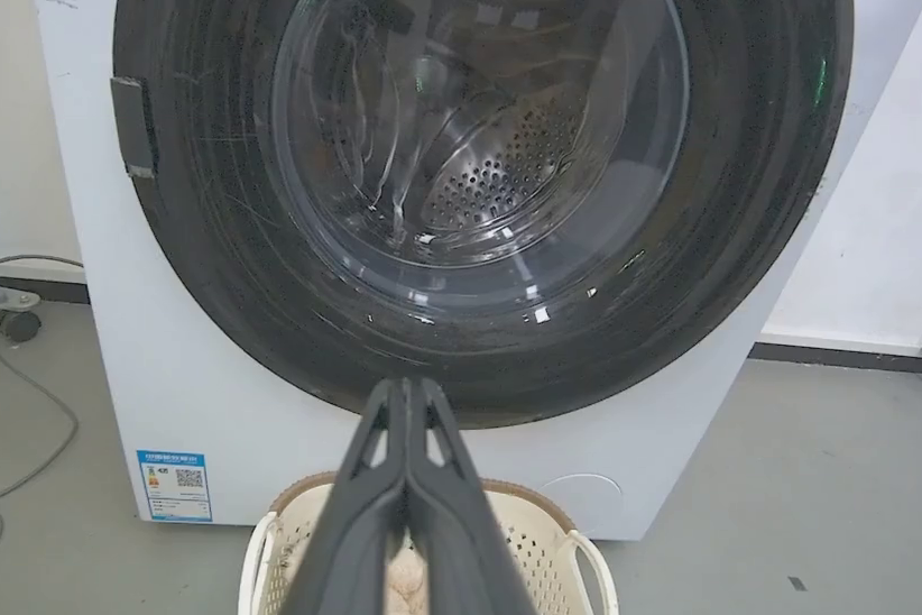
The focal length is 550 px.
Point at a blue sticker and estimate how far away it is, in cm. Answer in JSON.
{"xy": [171, 470], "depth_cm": 58.4}
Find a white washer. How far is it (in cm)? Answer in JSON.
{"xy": [639, 98], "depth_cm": 42.8}
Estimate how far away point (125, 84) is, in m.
0.34
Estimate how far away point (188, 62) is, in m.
0.35
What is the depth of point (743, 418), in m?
1.01
